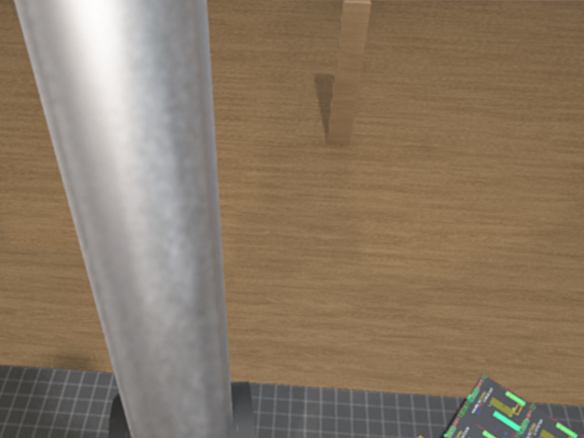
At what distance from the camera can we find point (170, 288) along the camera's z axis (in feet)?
1.104

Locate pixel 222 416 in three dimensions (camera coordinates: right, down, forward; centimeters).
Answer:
(-5.1, 14.5, 45.1)

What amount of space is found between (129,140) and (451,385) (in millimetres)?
1460

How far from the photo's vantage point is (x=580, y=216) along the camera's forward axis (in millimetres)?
1989

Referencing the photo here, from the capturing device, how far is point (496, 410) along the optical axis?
2.132ft

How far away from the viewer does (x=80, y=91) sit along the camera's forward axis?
0.834ft

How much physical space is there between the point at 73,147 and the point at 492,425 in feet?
1.741

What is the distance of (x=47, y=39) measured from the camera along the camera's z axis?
0.245 meters

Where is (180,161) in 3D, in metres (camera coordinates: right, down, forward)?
(-0.053, -0.027, 0.290)

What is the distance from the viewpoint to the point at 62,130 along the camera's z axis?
27.5 centimetres

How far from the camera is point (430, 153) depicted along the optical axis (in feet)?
7.072

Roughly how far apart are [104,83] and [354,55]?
1.722 meters

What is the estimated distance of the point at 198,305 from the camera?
0.358 meters

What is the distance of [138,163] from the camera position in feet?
0.915

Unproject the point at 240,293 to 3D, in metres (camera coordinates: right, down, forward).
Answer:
(-0.145, 0.208, 1.728)
